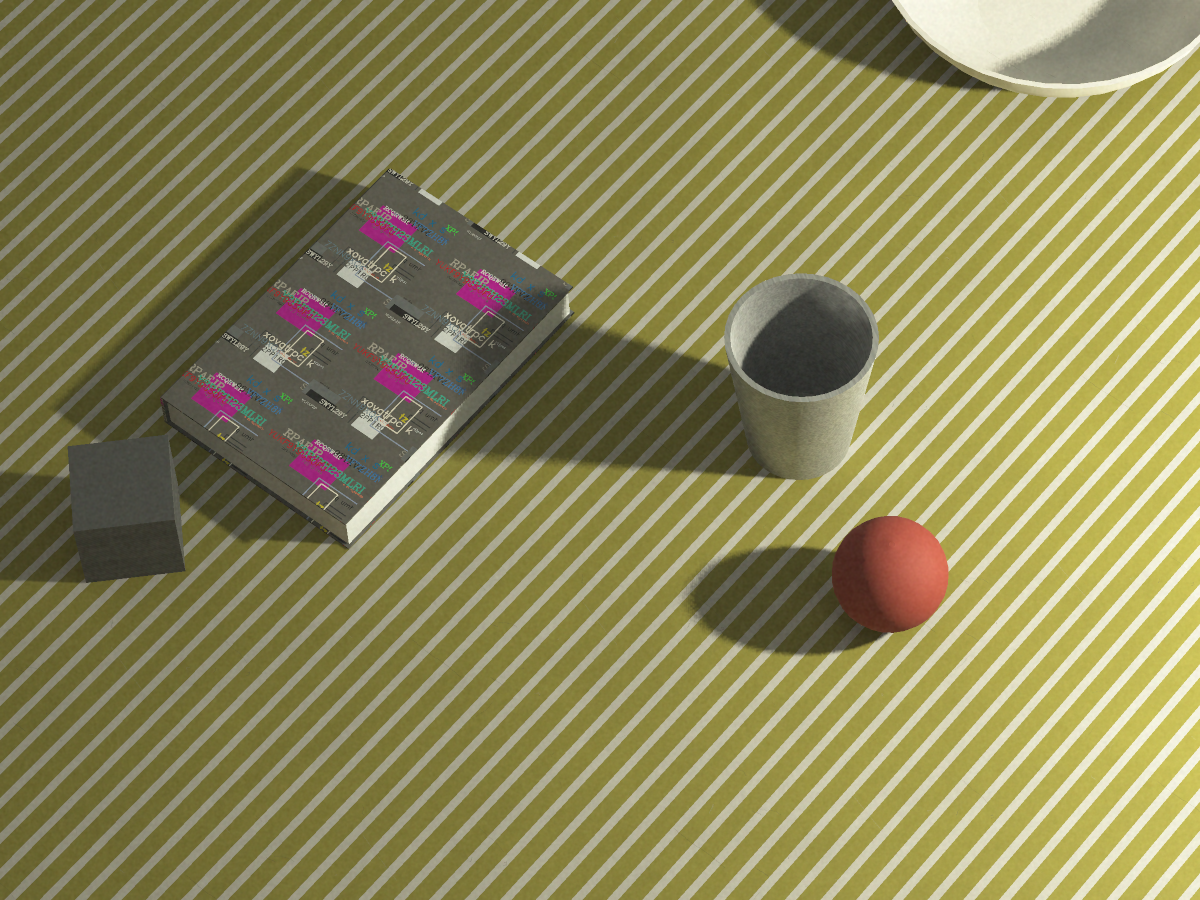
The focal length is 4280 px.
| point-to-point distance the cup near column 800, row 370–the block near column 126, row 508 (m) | 0.35 |
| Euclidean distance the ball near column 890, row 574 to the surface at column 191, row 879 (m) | 0.36 |
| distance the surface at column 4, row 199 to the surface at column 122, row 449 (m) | 0.21 |
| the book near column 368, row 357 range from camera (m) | 2.16 |
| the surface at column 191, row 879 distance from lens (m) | 2.03 |
